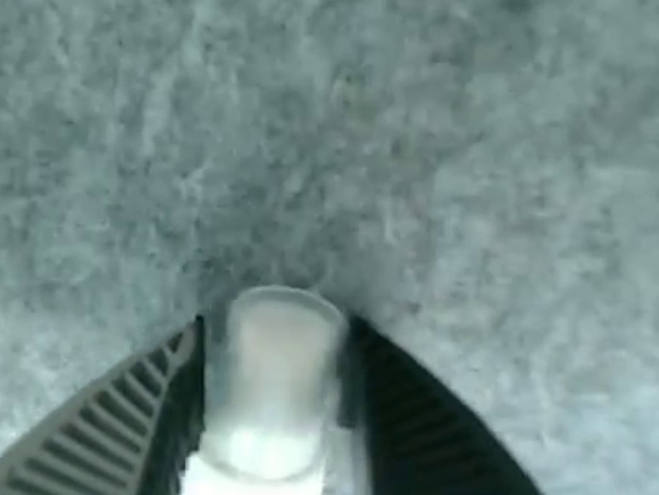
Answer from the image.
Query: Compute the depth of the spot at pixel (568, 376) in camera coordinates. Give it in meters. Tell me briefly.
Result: Roughly 0.134 metres.
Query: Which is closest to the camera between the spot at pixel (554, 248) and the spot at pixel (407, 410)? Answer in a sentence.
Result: That would be the spot at pixel (407, 410).
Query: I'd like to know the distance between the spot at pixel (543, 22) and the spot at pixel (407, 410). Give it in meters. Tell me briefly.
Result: Best guess: 0.059 metres.
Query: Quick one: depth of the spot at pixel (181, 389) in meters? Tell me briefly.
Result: Depth: 0.107 metres.
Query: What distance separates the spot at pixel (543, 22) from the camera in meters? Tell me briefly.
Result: 0.108 metres, roughly.
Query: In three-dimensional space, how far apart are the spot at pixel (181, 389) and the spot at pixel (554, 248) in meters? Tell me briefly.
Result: 0.064 metres
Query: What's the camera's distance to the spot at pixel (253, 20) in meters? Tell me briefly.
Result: Estimated at 0.109 metres.
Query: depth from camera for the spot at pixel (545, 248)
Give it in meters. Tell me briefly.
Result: Estimated at 0.123 metres.
